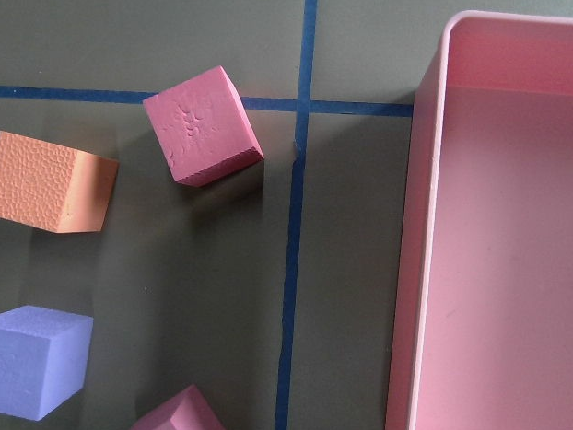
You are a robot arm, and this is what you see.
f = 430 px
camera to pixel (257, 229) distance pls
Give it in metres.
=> 0.346 metres
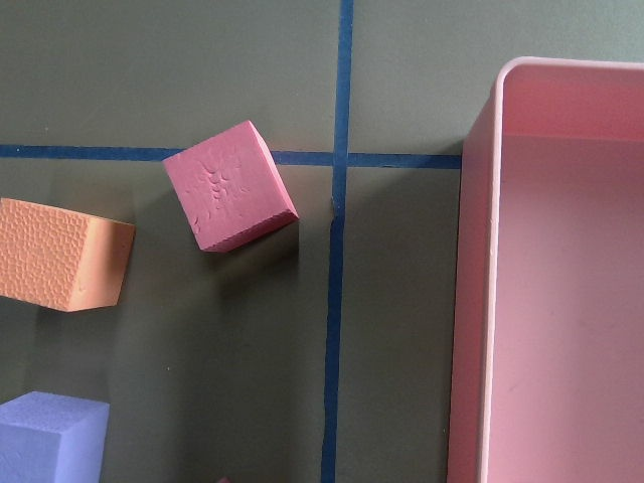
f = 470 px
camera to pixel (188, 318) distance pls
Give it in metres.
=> 0.341 metres
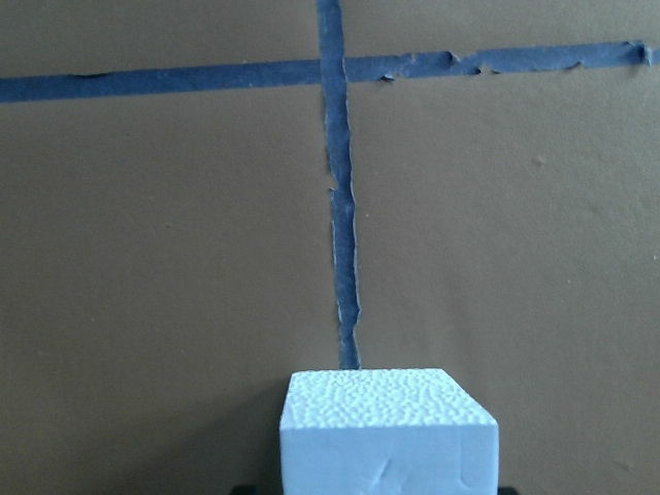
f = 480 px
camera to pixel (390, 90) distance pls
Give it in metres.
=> 0.190 metres
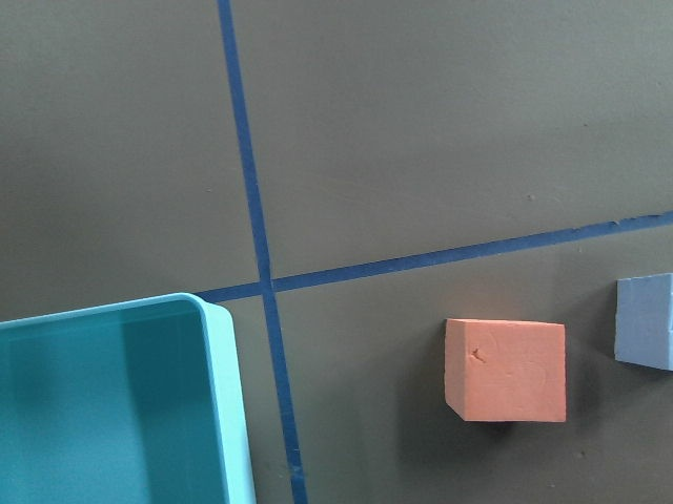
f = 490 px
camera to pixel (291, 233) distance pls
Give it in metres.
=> 0.367 metres
